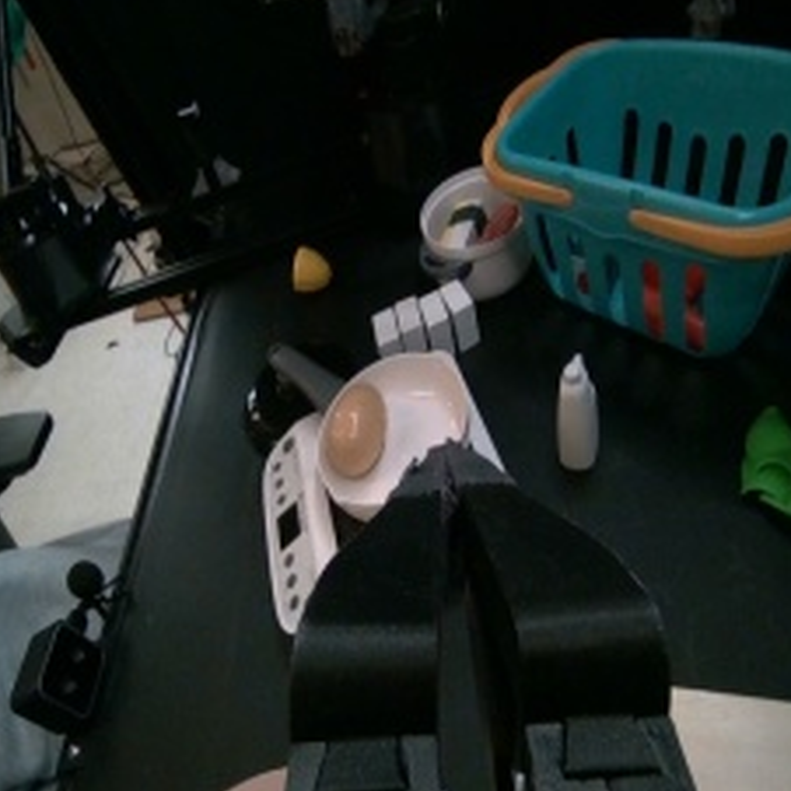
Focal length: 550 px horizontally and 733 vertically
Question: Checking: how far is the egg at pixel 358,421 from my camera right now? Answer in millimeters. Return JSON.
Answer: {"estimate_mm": 387}

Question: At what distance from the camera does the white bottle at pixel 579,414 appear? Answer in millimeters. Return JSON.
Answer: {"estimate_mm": 379}

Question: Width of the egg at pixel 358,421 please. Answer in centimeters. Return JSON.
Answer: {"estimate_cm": 4.6}

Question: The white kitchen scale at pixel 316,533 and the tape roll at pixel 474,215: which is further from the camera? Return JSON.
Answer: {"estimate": "tape roll"}

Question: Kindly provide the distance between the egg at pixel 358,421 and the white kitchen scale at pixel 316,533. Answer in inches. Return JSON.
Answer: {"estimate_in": 2.6}

